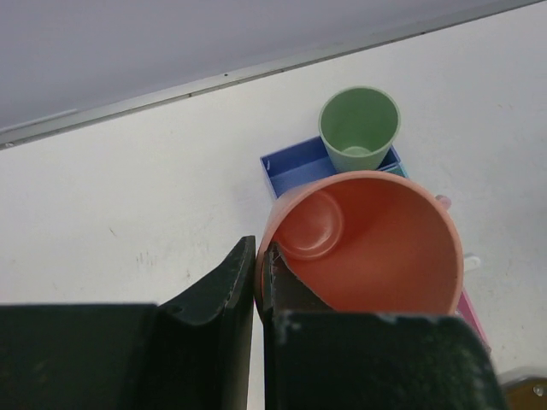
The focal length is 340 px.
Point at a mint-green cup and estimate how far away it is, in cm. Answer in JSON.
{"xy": [360, 120], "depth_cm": 42.2}
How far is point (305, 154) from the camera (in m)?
0.47
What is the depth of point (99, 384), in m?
0.03
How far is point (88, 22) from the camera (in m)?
0.43
